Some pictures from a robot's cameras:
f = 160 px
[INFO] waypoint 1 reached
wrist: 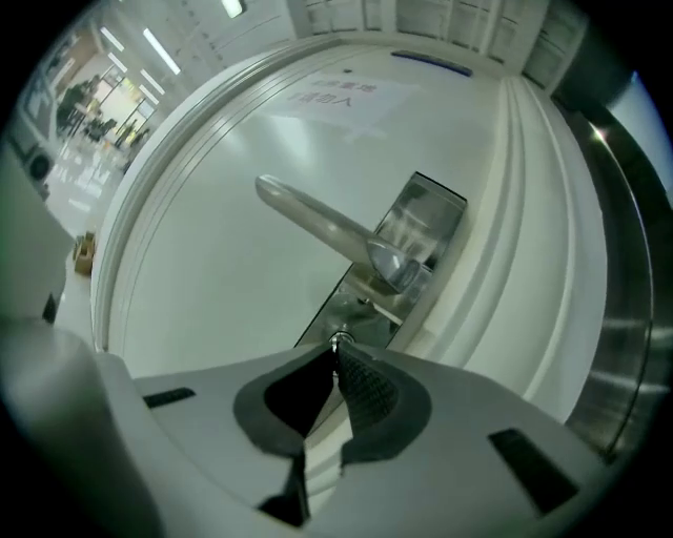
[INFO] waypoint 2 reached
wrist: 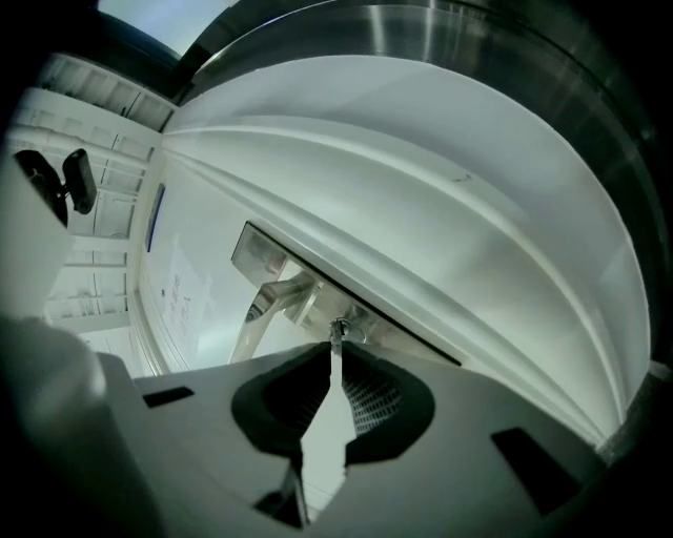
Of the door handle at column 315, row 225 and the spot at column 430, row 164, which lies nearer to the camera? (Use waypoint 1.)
The door handle at column 315, row 225 is nearer the lens.
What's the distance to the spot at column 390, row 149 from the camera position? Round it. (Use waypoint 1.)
It's roughly 0.18 metres from the lens.
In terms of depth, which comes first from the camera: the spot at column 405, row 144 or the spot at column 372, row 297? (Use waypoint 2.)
That's the spot at column 405, row 144.
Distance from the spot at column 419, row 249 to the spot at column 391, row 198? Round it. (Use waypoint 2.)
0.04 metres
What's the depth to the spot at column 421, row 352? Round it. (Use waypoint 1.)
It's about 0.11 metres away.
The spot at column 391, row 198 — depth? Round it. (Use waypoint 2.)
0.11 metres.
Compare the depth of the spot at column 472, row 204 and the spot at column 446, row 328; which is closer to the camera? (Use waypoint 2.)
the spot at column 472, row 204
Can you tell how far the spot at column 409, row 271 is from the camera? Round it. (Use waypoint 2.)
The camera is 0.12 metres from the spot at column 409, row 271.
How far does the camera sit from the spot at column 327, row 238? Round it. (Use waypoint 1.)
Looks like 0.10 metres.
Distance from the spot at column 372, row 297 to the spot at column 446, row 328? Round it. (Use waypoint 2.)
0.07 metres or so.
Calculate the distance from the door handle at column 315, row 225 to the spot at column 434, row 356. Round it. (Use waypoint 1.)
About 0.13 metres, straight-line.
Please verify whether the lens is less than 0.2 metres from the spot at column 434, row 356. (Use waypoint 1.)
Yes.
